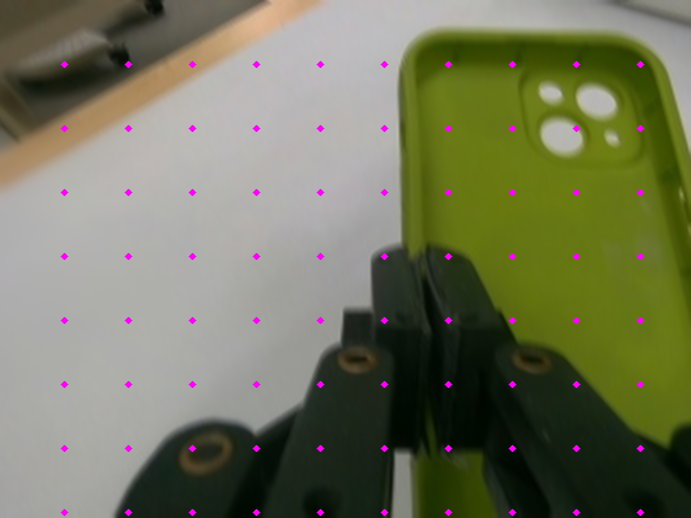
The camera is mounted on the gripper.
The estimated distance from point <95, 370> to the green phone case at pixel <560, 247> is 9.4 inches.
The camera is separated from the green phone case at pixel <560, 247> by 4.0 inches.
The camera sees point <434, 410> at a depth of 3.2 inches.
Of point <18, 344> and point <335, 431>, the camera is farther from point <18, 344>.
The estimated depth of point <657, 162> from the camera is 4.3 inches.
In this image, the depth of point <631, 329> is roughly 3.7 inches.
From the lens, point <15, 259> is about 12.3 inches away.
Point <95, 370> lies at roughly 9.8 inches from the camera.
